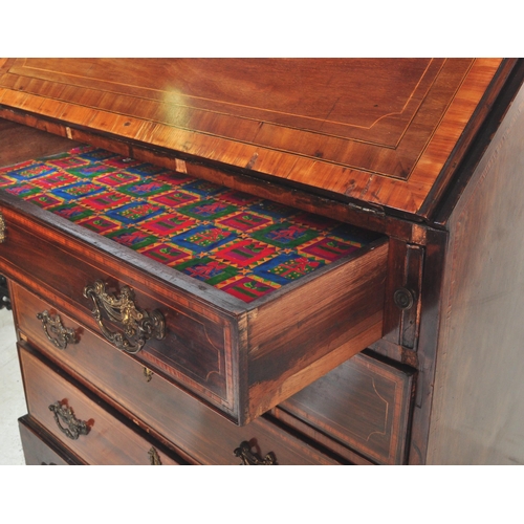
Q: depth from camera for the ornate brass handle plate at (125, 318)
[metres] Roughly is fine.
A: about 1.3 m
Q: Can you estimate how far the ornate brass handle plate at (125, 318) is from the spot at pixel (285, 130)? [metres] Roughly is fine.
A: about 0.3 m
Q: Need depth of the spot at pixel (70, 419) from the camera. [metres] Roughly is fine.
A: about 1.9 m
